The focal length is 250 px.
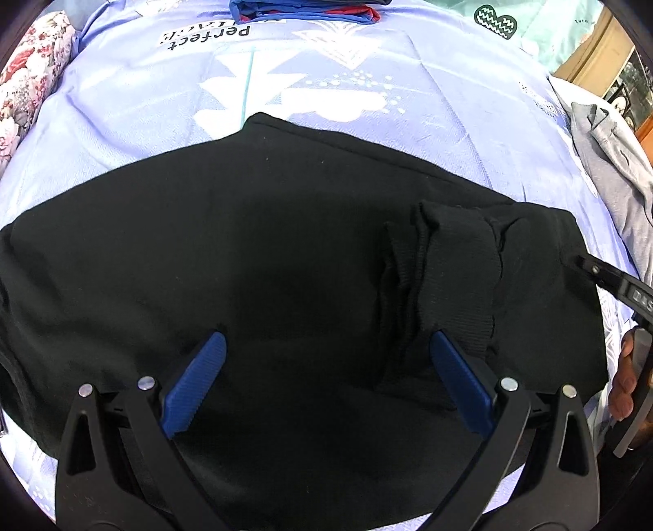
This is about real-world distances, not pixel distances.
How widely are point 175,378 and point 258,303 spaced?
5.7 centimetres

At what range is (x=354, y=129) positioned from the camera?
0.174 meters

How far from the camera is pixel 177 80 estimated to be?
165 mm

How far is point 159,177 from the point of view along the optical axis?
4.85 inches

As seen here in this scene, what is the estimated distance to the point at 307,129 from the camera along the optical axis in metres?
0.152

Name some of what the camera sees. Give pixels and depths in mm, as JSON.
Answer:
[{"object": "black pants", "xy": [265, 253], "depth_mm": 123}, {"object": "ribbed cuffs", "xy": [457, 277], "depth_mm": 112}, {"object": "lilac bedsheet", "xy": [469, 122], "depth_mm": 205}]

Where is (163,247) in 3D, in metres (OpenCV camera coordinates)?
(-0.088, -0.007, 0.116)

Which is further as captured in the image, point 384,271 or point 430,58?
point 430,58

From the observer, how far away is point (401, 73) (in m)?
0.211

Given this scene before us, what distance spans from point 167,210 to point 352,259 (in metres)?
0.107

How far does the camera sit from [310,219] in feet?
0.430

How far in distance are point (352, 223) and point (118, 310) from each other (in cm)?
14.4

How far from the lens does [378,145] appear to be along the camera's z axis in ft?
0.511

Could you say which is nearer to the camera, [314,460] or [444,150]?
[314,460]

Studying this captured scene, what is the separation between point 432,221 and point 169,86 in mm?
256

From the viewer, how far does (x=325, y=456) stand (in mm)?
100

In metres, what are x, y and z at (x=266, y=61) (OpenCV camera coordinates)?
(-0.059, -0.197, 0.186)

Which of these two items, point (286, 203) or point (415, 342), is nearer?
point (415, 342)
